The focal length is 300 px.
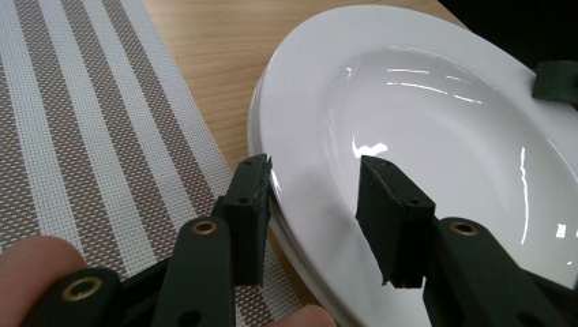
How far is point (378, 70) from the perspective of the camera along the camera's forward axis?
179 mm

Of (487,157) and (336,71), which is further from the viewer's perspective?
(487,157)

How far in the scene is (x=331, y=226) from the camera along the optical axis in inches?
3.75

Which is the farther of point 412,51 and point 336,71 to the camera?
point 412,51

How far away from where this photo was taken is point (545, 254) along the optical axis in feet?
0.540

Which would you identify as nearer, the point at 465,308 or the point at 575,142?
the point at 465,308

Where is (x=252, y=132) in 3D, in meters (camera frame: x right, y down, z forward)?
(-0.013, -0.011, 0.109)

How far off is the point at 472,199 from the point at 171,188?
0.171 meters

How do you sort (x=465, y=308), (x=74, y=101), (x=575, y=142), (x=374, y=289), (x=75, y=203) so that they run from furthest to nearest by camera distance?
(x=575, y=142)
(x=74, y=101)
(x=75, y=203)
(x=374, y=289)
(x=465, y=308)

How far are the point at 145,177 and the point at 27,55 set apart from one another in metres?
0.094

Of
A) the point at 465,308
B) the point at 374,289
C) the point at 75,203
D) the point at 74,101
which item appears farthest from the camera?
the point at 74,101

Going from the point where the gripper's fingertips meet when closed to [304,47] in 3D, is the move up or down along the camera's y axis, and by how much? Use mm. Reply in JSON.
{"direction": "up", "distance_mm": 64}

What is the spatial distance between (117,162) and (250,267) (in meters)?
0.099

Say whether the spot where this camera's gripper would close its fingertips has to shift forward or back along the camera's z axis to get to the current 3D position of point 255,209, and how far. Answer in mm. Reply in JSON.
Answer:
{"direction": "back", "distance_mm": 40}

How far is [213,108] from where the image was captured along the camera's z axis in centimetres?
17.7

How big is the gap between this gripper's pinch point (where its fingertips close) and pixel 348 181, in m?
0.038

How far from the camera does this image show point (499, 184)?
18.5cm

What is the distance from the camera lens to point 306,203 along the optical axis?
9.6 cm

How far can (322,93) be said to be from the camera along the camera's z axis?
13.4cm

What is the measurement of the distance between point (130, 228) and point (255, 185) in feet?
0.252

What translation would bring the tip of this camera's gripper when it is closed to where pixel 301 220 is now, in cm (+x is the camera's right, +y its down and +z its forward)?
(-0.6, 1.1, -2.0)

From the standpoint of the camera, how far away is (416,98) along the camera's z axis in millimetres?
192

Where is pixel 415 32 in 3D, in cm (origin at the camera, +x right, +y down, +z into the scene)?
(8.3, -8.5, 19.0)

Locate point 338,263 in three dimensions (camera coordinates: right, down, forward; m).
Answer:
(0.015, 0.031, 0.089)

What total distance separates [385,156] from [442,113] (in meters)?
0.061

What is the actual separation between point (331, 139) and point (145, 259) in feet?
0.322

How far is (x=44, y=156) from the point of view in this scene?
0.128 metres
